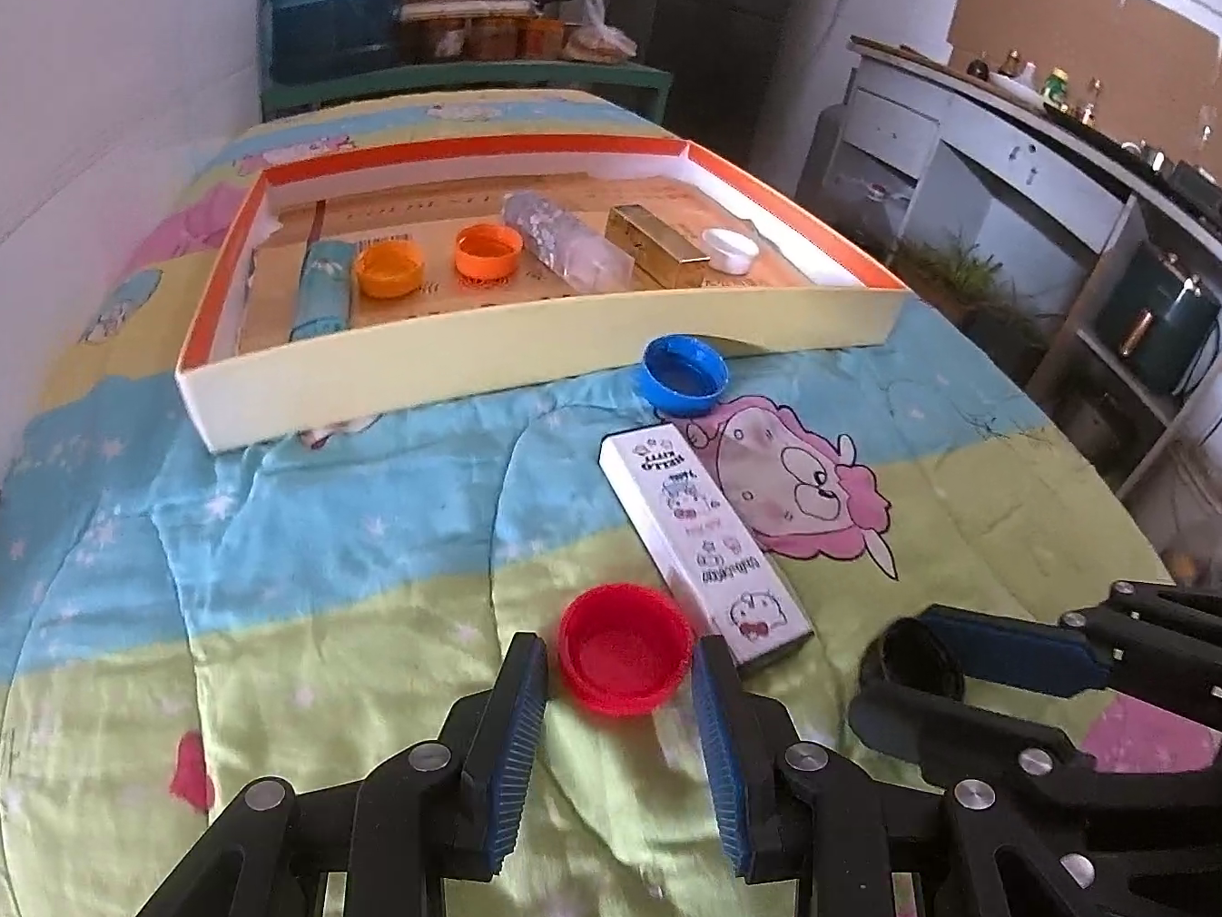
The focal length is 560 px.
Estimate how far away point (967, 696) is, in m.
0.13
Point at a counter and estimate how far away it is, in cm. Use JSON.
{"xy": [1041, 183], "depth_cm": 77.2}
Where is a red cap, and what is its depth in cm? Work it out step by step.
Position in the image: (624, 658)
Edge pixels: (625, 582), (625, 718)
Apparent size = 718 − 582 = 136 px
Physical size ≈ 3.1 cm
Distance = focal length × physical size / apparent size = 560 × 3.1 / 136 = 12.8 cm
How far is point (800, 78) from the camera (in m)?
1.71
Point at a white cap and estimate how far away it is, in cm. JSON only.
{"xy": [729, 245], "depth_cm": 27.2}
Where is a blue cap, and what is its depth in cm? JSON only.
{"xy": [680, 373], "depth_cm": 19.7}
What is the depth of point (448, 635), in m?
0.13
